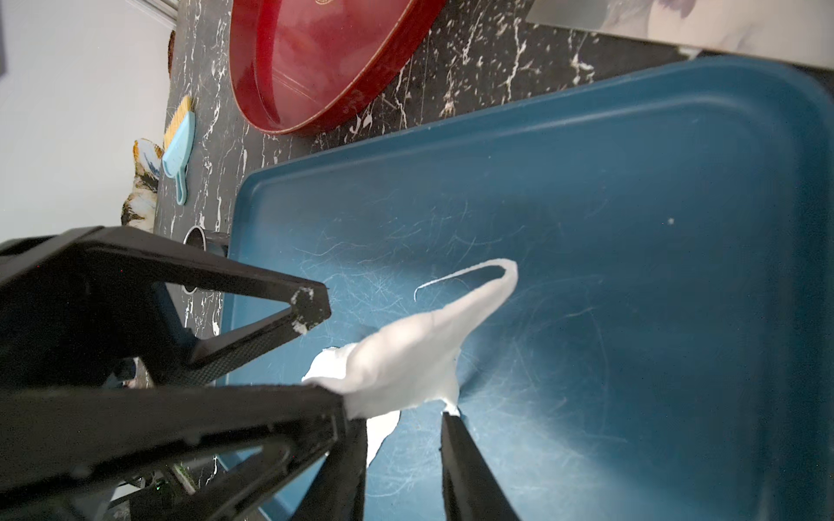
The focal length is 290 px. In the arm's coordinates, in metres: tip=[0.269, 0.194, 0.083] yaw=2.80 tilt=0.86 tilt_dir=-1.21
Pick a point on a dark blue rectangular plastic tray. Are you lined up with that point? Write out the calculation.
Dark blue rectangular plastic tray: pixel (644, 375)
Spot straight below the gripper: (480, 390)
Gap right in the image ≈ 0.064 m
Gap up in the image ≈ 0.014 m
Image right, in the arm's axes = (cos(yaw), sin(yaw)) = (cos(2.80), sin(2.80)) = (-0.942, 0.335)
Image up, in the arm's axes = (-sin(yaw), cos(yaw)) = (-0.335, -0.942)
Move = gap right × image right + gap up × image up = 0.064 × (-0.942, 0.335) + 0.014 × (-0.335, -0.942) = (-0.065, 0.008) m
Goal = tip + move = (0.269, 0.194) + (-0.065, 0.008) = (0.204, 0.202) m
Length of the move = √((-0.065)² + 0.008²) = 0.065 m
Lined up (within 0.02 m)? 0.065 ≥ 0.02, so no
